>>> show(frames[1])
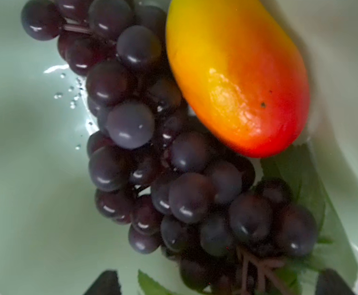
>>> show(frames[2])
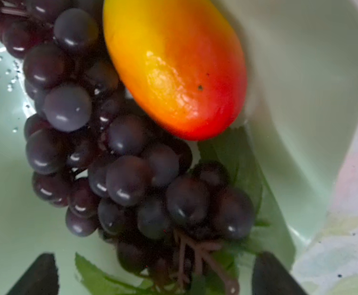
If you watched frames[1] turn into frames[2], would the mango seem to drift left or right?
Left.
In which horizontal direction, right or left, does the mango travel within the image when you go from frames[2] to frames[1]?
Right.
